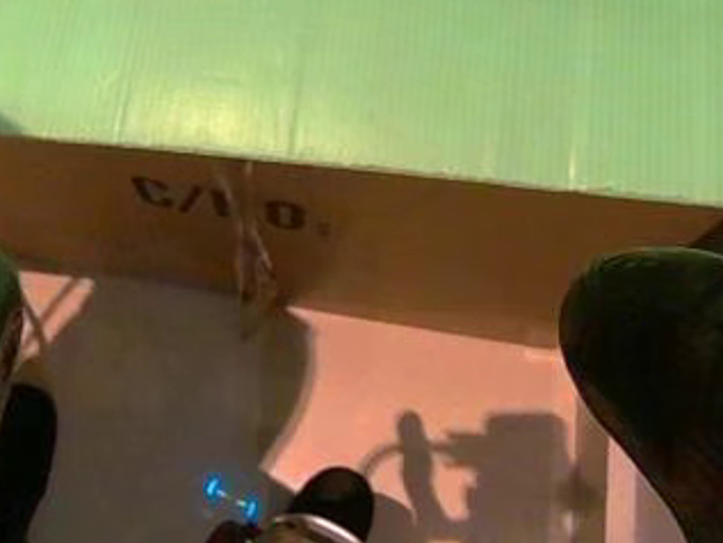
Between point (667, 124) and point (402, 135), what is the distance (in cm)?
8.3

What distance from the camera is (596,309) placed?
0.100 meters

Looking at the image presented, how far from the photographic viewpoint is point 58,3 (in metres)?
0.312

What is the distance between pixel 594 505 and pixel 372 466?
0.166 metres

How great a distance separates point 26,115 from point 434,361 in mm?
510

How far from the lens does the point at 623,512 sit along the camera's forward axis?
2.237 feet

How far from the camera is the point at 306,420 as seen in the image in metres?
0.751

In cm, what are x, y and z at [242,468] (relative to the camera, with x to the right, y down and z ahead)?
(-9.7, 15.9, 74.2)

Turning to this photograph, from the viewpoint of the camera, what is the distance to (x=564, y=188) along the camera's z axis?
0.975ft

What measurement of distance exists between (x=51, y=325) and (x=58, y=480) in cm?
13.1

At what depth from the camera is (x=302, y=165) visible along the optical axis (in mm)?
301

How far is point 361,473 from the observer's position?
74.4cm

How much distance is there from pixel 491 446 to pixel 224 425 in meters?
0.214

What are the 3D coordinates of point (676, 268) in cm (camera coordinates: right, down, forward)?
(3.0, 0.0, 9.3)

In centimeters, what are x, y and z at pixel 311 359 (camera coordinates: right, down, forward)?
(-4.3, 7.2, 76.2)

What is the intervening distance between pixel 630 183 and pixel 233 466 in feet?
1.695

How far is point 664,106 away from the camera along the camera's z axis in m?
0.305

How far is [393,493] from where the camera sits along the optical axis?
74.2cm
